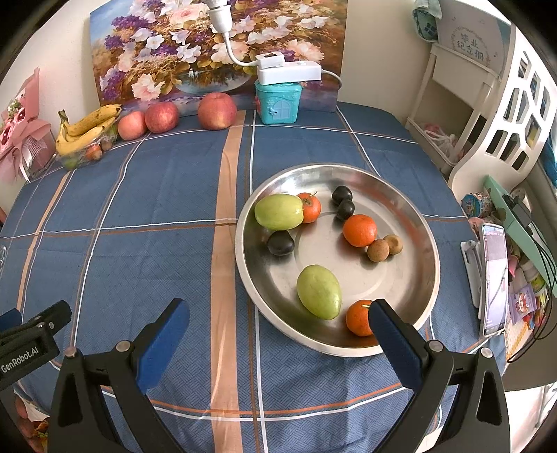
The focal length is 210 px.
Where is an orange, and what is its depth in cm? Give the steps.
Pixel: (360, 228)
Edges: (349, 217), (371, 243)
Size in pixels = sqrt((371 - 349)^2 + (243 - 217)^2) = 34 px
Physical size: about 3.6 cm
Distance = focal length * physical size / size in pixels = 210 * 3.6 / 34 = 22.2 cm
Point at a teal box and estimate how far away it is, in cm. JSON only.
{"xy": [277, 101], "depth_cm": 32.9}
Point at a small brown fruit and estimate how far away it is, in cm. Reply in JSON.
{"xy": [378, 252], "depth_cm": 21.5}
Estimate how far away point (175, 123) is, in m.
0.361
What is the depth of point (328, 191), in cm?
27.4
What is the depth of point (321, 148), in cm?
32.5
